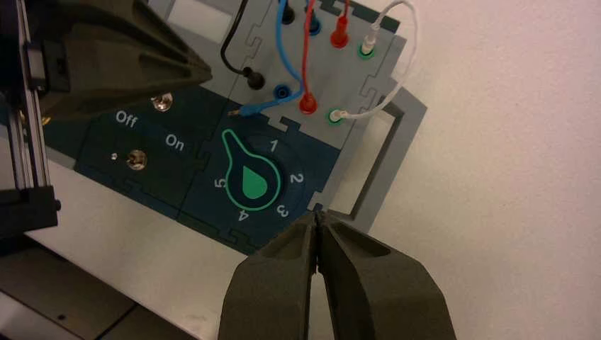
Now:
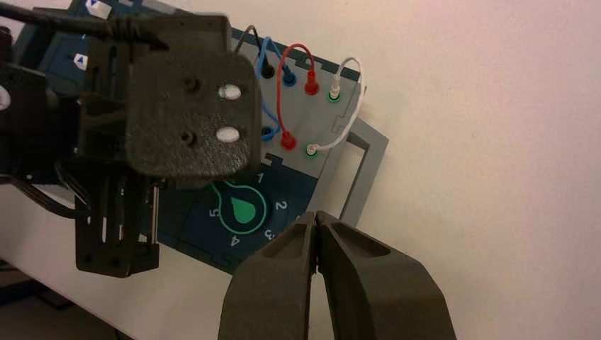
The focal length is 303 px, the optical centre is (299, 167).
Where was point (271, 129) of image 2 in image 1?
[290, 89]
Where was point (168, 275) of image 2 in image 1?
[170, 243]
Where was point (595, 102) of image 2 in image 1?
out of view
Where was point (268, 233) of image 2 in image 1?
[281, 209]
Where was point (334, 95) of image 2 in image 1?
[366, 50]
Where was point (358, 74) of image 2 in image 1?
[397, 23]
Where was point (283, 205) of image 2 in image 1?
[299, 178]
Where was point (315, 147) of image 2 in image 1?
[341, 114]
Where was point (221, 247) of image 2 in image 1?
[228, 221]
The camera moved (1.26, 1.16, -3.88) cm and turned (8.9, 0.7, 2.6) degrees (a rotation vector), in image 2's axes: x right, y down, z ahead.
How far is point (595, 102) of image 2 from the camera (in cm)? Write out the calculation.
Match in image 1: out of view, so can't triangulate
Depth by eye: about 35.1 cm
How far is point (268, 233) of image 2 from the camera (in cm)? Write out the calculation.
Match in image 1: (281, 209)
Lens distortion: small
Corrected for the turn = (281, 209) rotated by (-8.9, -0.7, -2.6) degrees = (280, 259)
Disparity in y = 259 - 233 = 26 px
Pixels from centre = 259 - 167 = 92 px
Depth = (focal length * move down - pixels from centre * move ahead) / disparity = (303 * 1.16 - 92 * (-3.88)) / 26 = (351.48 - (-356.96)) / 26 = 708.44 / 26 = 27.2 cm
